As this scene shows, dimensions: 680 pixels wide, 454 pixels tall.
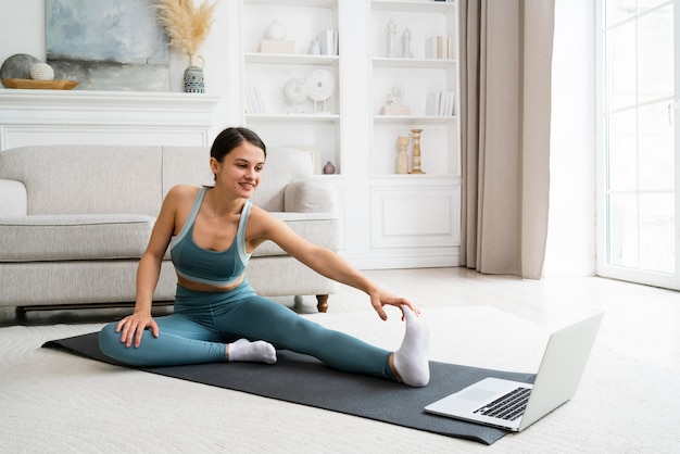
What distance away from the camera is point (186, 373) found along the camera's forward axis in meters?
1.78

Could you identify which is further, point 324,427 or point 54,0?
point 54,0

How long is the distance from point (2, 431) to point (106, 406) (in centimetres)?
22

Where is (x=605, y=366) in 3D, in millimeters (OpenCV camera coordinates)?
(726, 381, 1851)

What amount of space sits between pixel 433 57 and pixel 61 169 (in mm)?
2813

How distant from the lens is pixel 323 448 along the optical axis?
124 cm

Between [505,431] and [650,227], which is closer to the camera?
[505,431]

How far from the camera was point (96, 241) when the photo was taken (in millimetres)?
2631

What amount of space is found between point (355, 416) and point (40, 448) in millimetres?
611

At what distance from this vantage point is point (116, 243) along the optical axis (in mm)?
2646

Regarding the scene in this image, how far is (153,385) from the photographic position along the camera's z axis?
169 centimetres

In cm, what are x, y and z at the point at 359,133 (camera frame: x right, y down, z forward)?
(14, -67, 483)

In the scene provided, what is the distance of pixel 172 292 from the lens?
108 inches

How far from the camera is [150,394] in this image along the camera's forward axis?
1.60 metres

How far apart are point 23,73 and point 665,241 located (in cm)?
393

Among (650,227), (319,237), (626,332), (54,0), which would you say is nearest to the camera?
(626,332)

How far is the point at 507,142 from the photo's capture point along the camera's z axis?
431cm

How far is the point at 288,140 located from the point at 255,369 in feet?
10.7

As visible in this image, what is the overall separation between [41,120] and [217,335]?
290 centimetres

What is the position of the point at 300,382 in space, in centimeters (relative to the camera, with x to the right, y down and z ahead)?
(-10, 38, 167)

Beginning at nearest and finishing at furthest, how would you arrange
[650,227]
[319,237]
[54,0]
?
[319,237] → [650,227] → [54,0]

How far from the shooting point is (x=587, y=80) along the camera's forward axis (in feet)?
13.8

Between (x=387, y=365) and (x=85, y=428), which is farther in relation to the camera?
(x=387, y=365)
